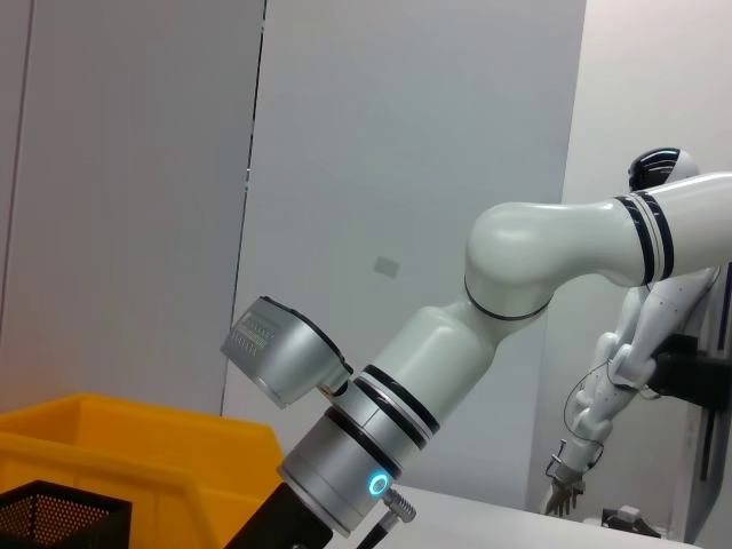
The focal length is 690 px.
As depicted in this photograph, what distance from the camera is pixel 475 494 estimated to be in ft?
2.853

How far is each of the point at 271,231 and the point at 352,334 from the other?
0.174m

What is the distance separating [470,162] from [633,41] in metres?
1.851

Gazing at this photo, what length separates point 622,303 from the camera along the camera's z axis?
2.449 m

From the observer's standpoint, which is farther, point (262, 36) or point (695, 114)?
point (695, 114)

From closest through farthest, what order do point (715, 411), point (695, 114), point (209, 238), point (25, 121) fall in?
point (25, 121) < point (209, 238) < point (715, 411) < point (695, 114)

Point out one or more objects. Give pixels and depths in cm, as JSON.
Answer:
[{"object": "yellow bin", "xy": [125, 439], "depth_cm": 61.7}]

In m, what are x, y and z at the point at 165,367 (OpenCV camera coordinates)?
(-0.215, 0.101, 0.781)

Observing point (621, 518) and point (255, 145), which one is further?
point (621, 518)

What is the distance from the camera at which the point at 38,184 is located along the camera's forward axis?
1.822 ft

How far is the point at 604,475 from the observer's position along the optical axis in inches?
95.86

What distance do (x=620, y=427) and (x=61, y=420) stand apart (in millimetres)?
2207

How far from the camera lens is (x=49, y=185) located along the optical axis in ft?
1.866

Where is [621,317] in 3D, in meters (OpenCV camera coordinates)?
(0.837, 0.127, 2.227)

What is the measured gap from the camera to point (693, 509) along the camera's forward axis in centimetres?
193.4

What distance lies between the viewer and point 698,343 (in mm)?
1965

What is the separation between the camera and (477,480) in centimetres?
86.9

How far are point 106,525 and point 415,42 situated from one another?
2.245 ft
